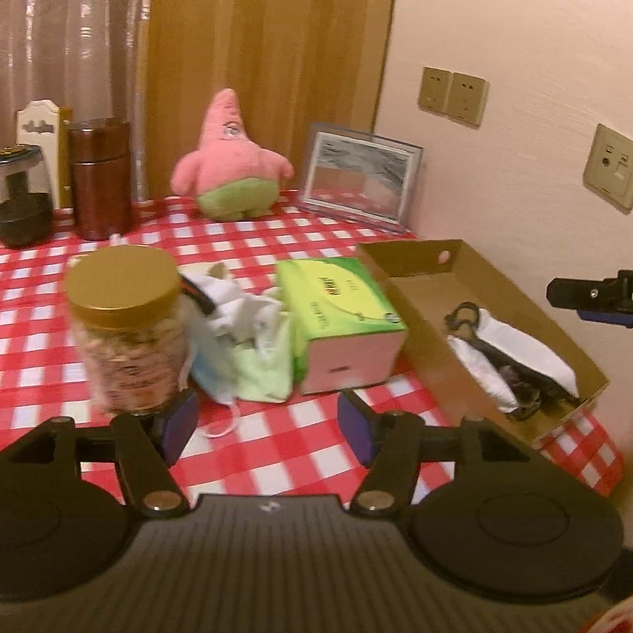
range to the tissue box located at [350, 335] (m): 0.311
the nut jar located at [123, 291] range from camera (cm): 24.8
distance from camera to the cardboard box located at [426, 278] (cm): 54.8
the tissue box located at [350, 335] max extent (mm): 143
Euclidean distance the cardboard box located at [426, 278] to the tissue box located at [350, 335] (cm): 30.6
